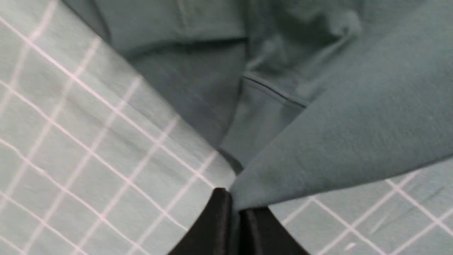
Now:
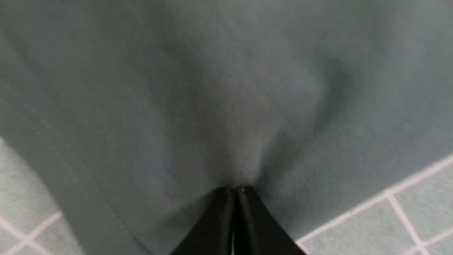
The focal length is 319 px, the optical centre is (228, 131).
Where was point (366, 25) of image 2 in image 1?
out of view
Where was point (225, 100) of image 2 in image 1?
out of view
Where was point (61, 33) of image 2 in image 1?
out of view
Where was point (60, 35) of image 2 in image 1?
out of view
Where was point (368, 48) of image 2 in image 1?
out of view
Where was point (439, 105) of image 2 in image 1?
out of view
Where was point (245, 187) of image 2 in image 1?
on the gripper
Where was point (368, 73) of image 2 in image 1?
out of view
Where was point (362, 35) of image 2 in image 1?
out of view
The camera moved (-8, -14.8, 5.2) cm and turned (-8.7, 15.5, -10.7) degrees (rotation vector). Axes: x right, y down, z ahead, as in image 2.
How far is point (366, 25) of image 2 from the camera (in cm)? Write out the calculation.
In image 1: out of view, so can't triangulate
Estimated depth ≈ 10.8 cm
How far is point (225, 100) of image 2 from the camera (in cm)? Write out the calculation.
In image 1: out of view, so can't triangulate
Estimated depth ≈ 11.5 cm
